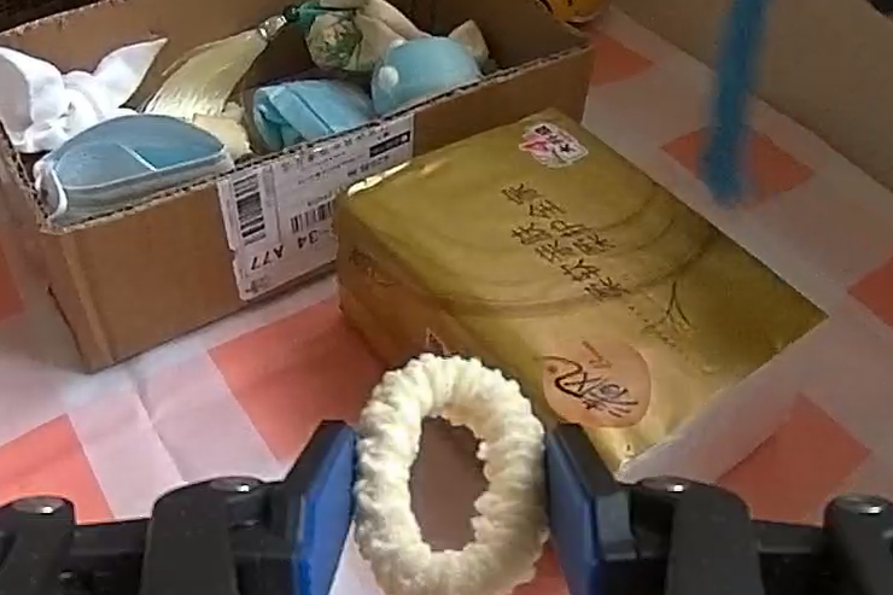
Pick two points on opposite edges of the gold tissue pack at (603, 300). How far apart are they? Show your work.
Real span ≈ 13.5 cm
Opposite edges: (361, 183), (755, 374)
Span in pixels = √((755 − 361)² + (374 − 183)²) = 438 px
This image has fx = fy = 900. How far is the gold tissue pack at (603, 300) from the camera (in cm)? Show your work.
Depth = focal length × real span / span in pixels = 900 × 13.5 / 438 = 27.7 cm
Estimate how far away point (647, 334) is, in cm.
24.5
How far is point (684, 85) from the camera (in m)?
0.457
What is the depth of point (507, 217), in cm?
27.9
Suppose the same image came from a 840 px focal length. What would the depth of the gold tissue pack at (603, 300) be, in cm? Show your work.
Depth = focal length × real span / span in pixels = 840 × 13.5 / 438 = 25.9 cm
